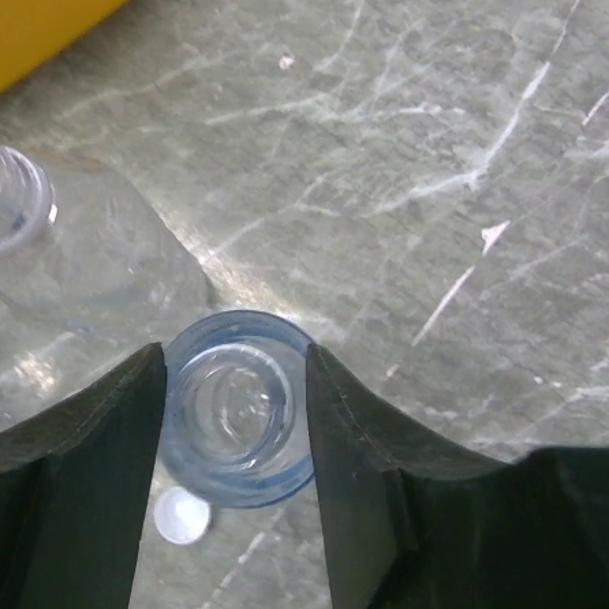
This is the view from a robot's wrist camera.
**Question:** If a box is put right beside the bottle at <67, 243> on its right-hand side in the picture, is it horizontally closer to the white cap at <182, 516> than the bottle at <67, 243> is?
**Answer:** Yes

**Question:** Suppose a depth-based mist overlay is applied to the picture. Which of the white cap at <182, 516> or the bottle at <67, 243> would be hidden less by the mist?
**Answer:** The bottle

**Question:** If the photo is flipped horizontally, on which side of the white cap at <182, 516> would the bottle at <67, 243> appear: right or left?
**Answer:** Right

